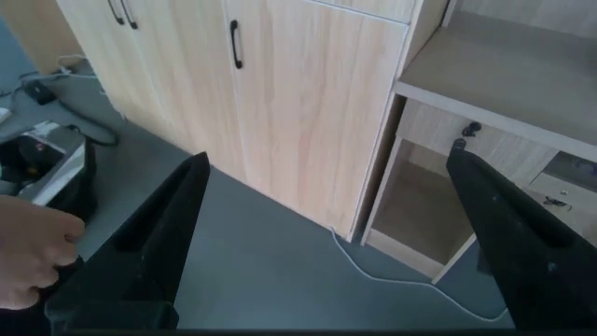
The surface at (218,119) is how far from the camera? 96.5 cm
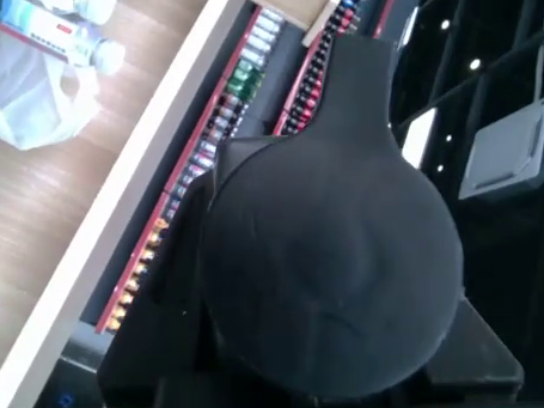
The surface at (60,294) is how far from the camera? 40.7 cm
